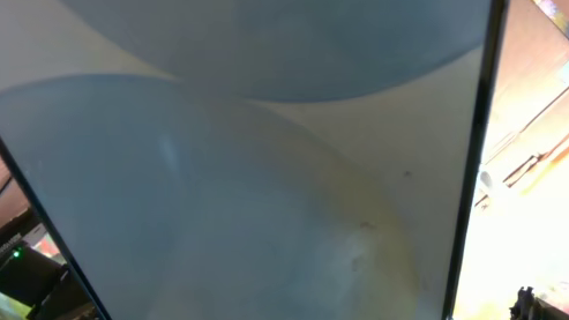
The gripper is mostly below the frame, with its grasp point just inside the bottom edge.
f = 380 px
finger alignment to the phone: Left 0.011 m, up 0.055 m
